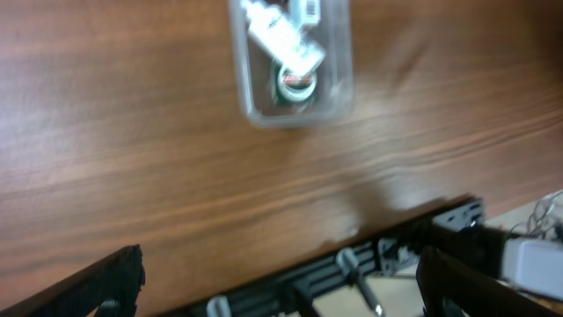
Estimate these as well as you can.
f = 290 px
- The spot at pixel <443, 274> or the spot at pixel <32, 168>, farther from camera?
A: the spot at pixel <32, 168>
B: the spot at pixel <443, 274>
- A: the spot at pixel <32, 168>
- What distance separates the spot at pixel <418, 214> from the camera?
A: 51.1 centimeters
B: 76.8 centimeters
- A: 51.1 centimeters
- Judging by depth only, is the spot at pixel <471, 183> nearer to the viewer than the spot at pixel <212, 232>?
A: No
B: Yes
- A: No
